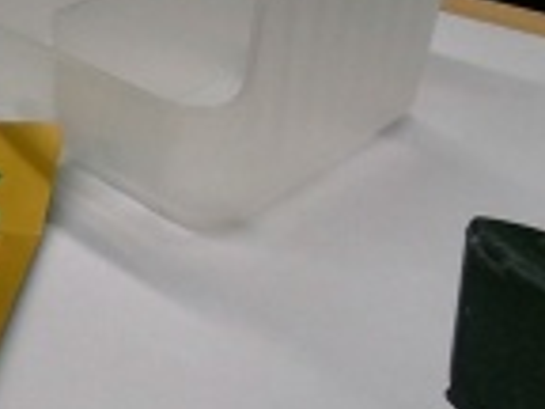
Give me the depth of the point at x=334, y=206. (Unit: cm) Somewhere near 30 centimetres.
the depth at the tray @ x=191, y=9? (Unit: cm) The tray @ x=191, y=9 sits about 34 centimetres away.
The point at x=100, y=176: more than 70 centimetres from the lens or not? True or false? false
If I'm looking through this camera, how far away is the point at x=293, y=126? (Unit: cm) About 29 centimetres.
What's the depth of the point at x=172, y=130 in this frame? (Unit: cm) Roughly 26 centimetres.
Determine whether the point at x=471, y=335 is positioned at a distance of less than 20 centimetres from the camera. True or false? true
